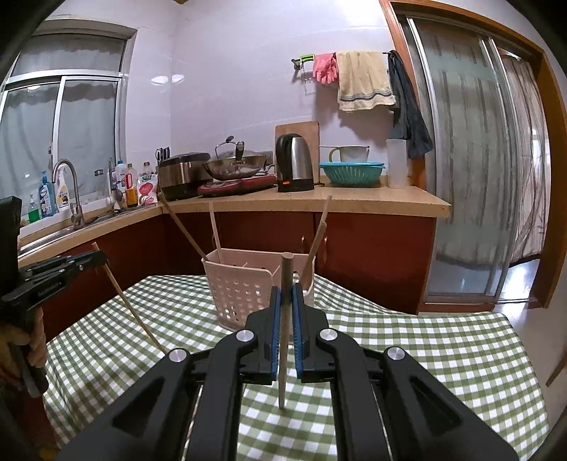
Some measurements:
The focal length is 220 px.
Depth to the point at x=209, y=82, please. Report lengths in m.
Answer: Looks like 1.212 m.
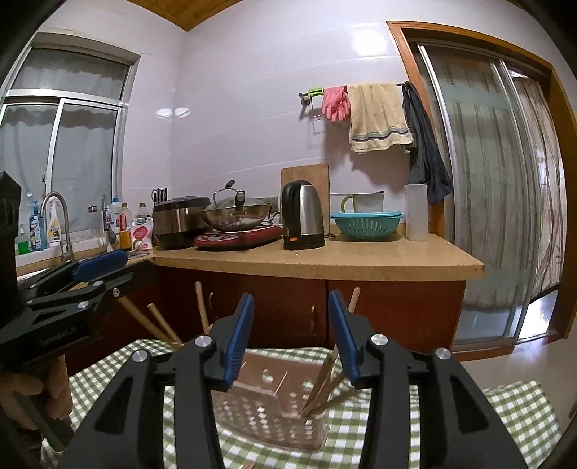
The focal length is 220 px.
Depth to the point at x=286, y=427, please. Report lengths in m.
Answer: Looks like 0.204 m.
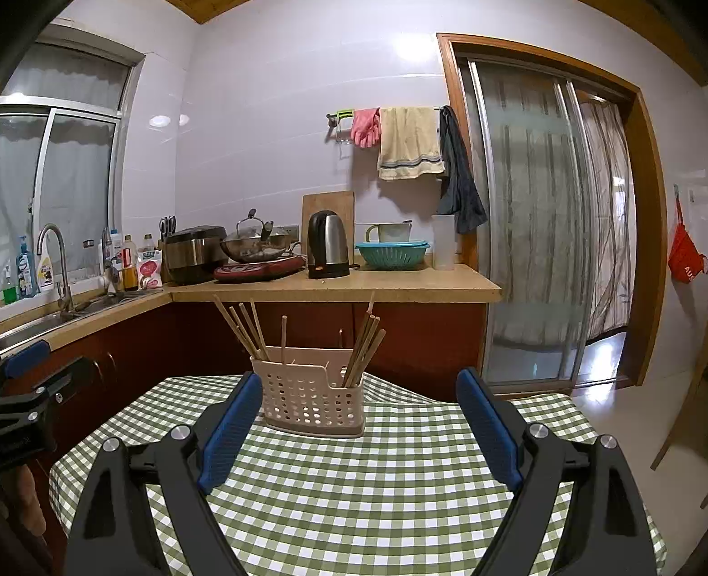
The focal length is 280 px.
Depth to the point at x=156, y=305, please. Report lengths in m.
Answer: Looks like 0.836 m.
